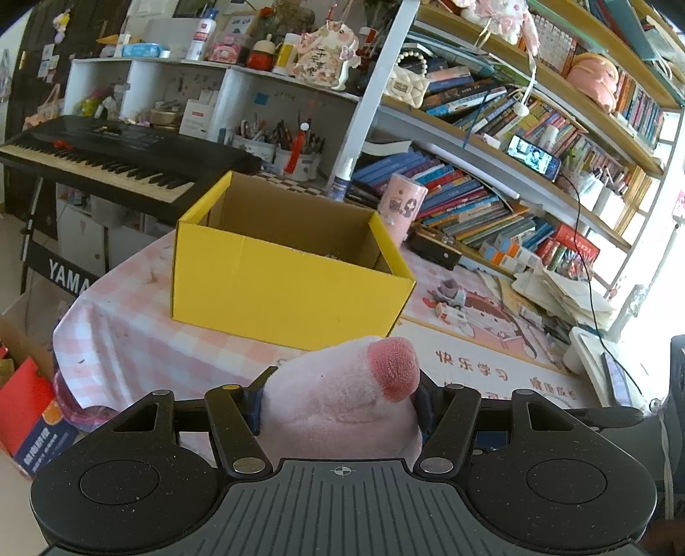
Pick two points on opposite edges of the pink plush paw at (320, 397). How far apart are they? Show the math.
Physical size ≈ 5.3 cm
Opposite edges: (262, 394), (412, 403)
Size in the image = √((412 − 262)² + (403 − 394)²) = 150 px
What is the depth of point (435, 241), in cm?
73.9
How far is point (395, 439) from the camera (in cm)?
10.2
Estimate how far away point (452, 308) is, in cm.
55.3
